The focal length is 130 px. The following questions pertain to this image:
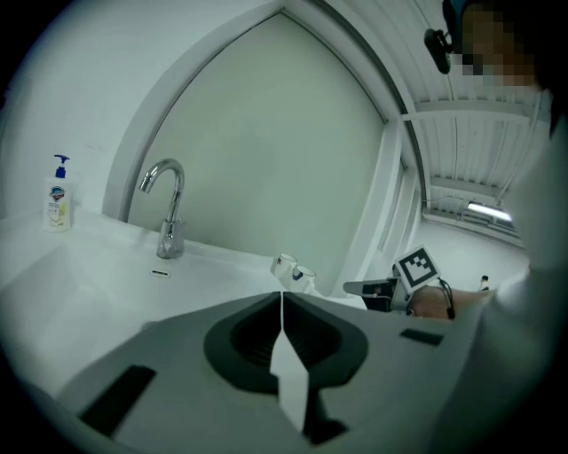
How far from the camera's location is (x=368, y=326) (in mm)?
51

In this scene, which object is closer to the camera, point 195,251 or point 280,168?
point 195,251

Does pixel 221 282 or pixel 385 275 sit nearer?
pixel 221 282

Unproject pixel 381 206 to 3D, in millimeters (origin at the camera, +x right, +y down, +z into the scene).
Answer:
(908, -199, 1071)

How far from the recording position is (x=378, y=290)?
21.4 centimetres

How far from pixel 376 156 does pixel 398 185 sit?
102.9 cm

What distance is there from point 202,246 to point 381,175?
5.077 feet

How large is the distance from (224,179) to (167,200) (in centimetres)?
24.7

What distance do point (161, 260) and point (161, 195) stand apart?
0.28 metres

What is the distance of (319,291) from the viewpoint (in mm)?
1116

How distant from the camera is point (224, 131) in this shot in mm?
466

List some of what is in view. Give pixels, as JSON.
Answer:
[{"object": "soap bottle", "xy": [59, 195]}]

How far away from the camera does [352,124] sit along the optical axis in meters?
0.84

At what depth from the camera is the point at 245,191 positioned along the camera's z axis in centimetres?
58.5

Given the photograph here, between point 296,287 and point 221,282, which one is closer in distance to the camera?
point 221,282

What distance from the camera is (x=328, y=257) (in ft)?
3.42

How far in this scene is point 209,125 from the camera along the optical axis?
16.84 inches

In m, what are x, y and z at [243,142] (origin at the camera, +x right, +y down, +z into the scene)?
(-0.174, -0.378, 0.521)
